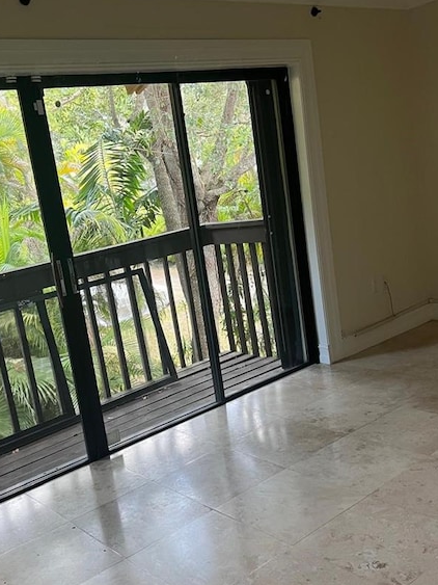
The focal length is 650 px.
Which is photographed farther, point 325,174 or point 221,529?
point 325,174

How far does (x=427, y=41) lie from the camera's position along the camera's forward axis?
4.88 metres

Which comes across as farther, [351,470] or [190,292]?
[190,292]

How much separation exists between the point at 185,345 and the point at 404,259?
1.90m

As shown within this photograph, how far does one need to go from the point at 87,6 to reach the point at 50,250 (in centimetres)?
123

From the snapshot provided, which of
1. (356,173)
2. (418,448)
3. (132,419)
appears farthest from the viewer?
(356,173)

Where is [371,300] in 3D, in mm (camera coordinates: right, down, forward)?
(1104, 62, 4792)

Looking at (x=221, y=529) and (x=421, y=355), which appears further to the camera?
(x=421, y=355)

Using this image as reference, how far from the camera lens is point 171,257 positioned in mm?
4062

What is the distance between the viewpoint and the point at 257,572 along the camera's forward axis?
7.54 feet

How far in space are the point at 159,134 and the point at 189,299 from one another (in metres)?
1.06

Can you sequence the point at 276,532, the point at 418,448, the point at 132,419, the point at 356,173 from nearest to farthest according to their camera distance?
the point at 276,532 < the point at 418,448 < the point at 132,419 < the point at 356,173

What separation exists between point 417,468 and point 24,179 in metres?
2.29

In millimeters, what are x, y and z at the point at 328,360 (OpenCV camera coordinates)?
(757, 469, 4537)

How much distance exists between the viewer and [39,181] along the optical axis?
3191mm

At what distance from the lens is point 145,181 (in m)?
3.80

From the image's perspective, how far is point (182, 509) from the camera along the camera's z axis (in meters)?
2.81

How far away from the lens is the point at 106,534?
268 cm

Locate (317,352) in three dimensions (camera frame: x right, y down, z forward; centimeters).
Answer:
(69, 42, 459)

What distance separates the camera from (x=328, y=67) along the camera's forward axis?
441 cm

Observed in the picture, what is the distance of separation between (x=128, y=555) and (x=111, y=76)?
2382 mm

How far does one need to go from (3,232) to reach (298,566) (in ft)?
6.62

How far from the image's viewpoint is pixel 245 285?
4.52 m
